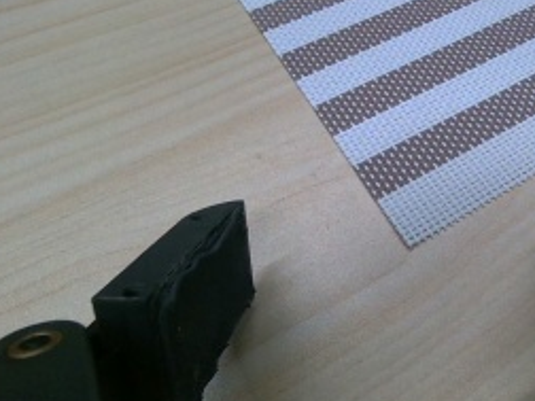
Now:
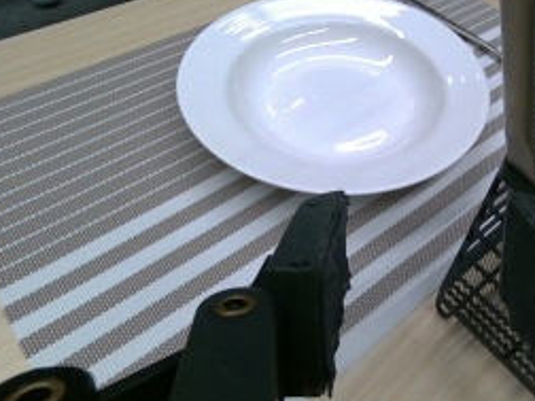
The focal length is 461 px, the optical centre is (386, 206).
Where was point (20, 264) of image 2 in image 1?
out of view
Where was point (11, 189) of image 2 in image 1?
out of view
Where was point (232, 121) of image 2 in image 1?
out of view
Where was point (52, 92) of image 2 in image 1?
out of view
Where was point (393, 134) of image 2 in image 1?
out of view
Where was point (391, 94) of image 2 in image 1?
out of view
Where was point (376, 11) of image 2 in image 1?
out of view
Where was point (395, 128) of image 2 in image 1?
out of view
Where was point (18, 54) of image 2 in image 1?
out of view
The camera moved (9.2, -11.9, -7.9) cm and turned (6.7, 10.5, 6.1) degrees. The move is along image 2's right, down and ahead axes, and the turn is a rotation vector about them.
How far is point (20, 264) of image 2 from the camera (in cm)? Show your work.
Match in image 1: out of view, so can't triangulate
Depth by eye ≈ 25.0 cm
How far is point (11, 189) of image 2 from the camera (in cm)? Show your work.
Match in image 1: out of view, so can't triangulate
Depth by eye ≈ 27.6 cm
